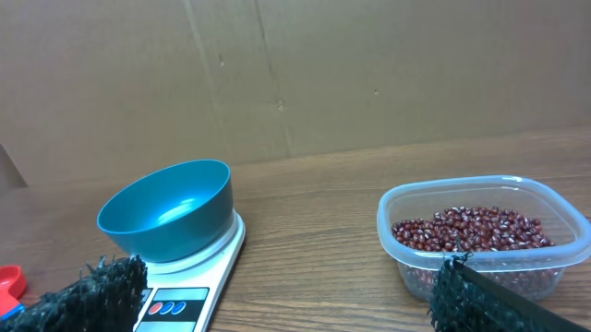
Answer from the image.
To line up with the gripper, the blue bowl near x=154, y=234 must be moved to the right in this image.
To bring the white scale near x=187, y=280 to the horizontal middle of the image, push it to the right.
